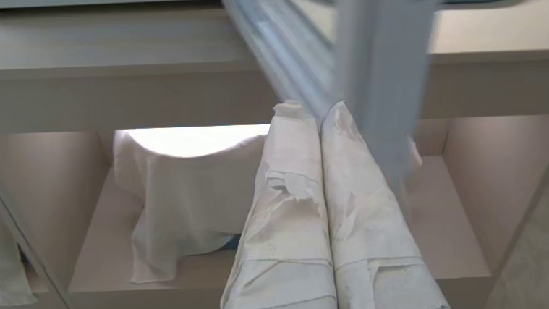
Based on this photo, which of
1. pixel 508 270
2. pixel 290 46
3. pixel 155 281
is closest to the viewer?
pixel 290 46

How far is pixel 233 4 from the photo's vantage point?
0.58 meters

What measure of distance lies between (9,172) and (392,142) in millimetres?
636

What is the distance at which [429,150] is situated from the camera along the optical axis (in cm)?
115.2

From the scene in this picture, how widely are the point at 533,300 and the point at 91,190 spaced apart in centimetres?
119.0

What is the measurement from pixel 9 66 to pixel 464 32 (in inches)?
21.86

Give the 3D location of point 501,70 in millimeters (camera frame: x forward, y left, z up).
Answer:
(575, -278, 103)

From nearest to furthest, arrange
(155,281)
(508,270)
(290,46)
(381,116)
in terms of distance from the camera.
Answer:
(381,116)
(290,46)
(155,281)
(508,270)

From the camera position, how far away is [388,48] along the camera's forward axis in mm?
274

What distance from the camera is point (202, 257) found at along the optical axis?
3.087 ft

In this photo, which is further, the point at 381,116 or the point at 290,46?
the point at 290,46

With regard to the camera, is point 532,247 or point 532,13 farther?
point 532,247

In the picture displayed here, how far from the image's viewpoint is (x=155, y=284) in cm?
90.9

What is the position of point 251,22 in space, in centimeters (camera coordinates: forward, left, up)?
(52.5, 2.6, 14.7)

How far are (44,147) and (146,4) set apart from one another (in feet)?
1.13

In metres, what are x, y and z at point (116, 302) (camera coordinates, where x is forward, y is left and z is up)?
(0.921, 0.313, -0.293)

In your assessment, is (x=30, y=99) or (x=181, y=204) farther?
(x=181, y=204)

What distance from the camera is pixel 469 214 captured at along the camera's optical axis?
39.13 inches

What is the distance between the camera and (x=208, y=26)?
0.61m

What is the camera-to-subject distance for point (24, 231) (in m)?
0.77

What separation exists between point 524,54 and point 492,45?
0.04 meters

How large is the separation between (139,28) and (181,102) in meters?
0.12

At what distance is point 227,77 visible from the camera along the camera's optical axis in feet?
1.87
